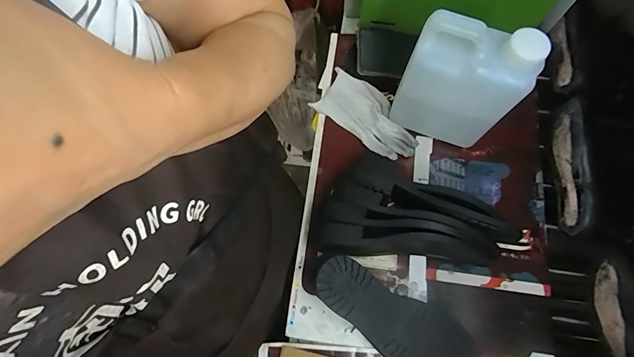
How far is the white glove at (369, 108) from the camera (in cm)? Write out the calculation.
Edges: (326, 90), (413, 154)
Real span ≈ 16.1 cm
Span in pixels = √((413 − 326)² + (154 − 90)²) = 108 px
Focal length ≈ 360 px
Depth = focal length × real span / span in pixels = 360 × 16.1 / 108 = 53.7 cm
